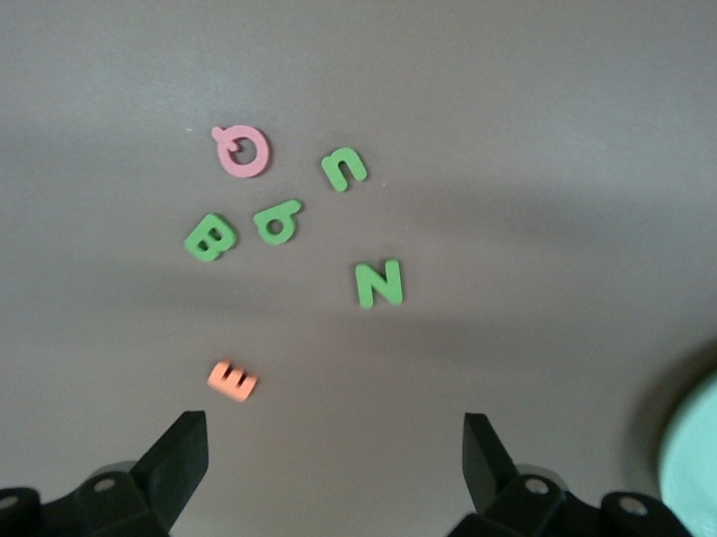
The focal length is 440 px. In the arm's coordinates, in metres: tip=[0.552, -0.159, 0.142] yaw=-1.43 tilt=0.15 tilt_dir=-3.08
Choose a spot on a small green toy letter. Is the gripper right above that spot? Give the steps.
Small green toy letter: at (370, 282)
Spot straight below the gripper: (350, 309)
Error right in the picture ≈ 0.015 m
Error up in the picture ≈ 0.021 m
Picture right, in the arm's axes = (cos(yaw), sin(yaw)) = (cos(-1.43), sin(-1.43)) = (0.140, -0.990)
Picture up, in the arm's axes = (-sin(yaw), cos(yaw)) = (0.990, 0.140)
Move = error right · picture right + error up · picture up = 0.015 · (0.140, -0.990) + 0.021 · (0.990, 0.140) = (0.023, -0.012) m
New position = tip + move = (0.552, -0.159) + (0.023, -0.012) = (0.575, -0.171) m
Length of the move = √(0.023² + (-0.012)²) = 0.026 m
Lined up (within 0.02 m)? 0.026 ≥ 0.02, so no
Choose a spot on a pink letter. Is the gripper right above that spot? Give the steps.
Pink letter: at (227, 137)
Spot straight below the gripper: (350, 309)
Error right in the picture ≈ -0.074 m
Error up in the picture ≈ 0.121 m
Picture right, in the arm's axes = (cos(yaw), sin(yaw)) = (cos(-1.43), sin(-1.43)) = (0.140, -0.990)
Picture up, in the arm's axes = (-sin(yaw), cos(yaw)) = (0.990, 0.140)
Move = error right · picture right + error up · picture up = -0.074 · (0.140, -0.990) + 0.121 · (0.990, 0.140) = (0.109, 0.090) m
New position = tip + move = (0.552, -0.159) + (0.109, 0.090) = (0.661, -0.069) m
Length of the move = √(0.109² + 0.090²) = 0.141 m
Lined up (within 0.02 m)? 0.141 ≥ 0.02, so no
